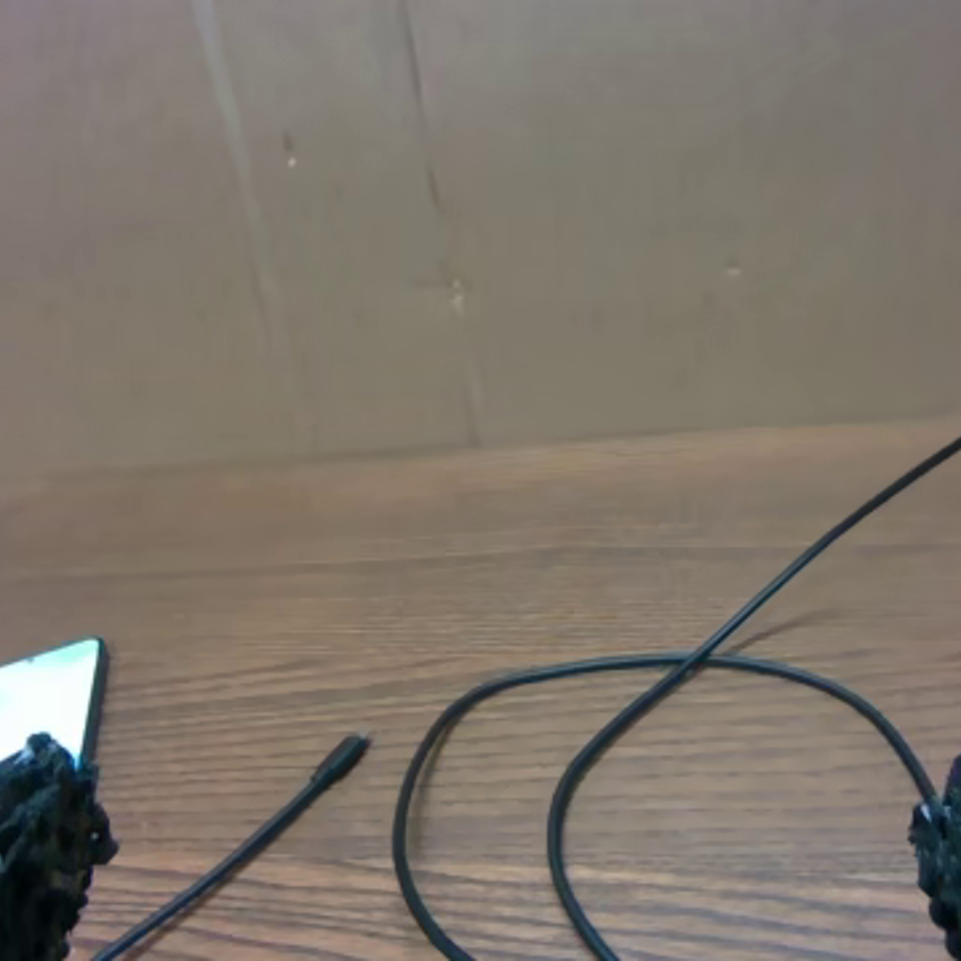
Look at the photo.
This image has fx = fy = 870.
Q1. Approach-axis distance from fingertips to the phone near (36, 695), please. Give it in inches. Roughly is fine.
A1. 11 in

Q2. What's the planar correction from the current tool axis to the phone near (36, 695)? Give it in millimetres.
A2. left 247 mm, down 208 mm

